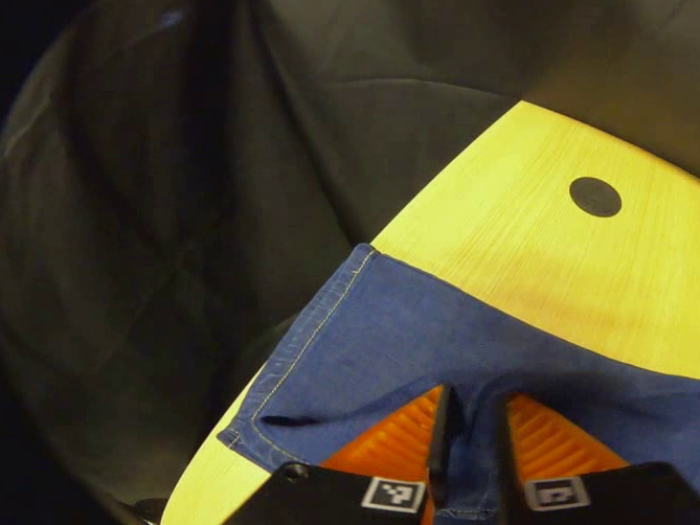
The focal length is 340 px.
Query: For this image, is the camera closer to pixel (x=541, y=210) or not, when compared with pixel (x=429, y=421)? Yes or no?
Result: No
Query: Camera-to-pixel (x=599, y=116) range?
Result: 21.9 cm
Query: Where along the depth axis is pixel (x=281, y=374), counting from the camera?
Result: 18.2 cm
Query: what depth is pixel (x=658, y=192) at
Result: 18.3 cm
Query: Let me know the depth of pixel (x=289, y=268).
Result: 73.5 cm
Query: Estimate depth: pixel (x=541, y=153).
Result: 22.4 cm
